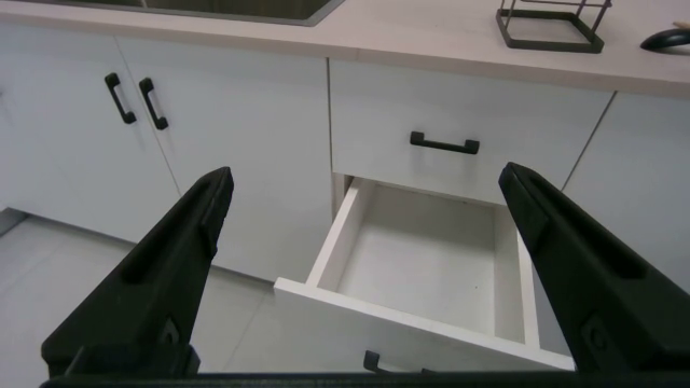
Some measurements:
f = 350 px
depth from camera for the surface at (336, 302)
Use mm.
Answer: Approx. 454 mm.
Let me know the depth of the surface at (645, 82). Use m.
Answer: Approx. 0.408 m.
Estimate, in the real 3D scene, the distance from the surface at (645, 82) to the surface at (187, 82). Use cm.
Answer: Approx. 65.9 cm.
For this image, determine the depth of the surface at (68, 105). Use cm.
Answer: Approx. 74.7 cm.
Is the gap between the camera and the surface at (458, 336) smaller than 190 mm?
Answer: No.
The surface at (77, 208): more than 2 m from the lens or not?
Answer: No.
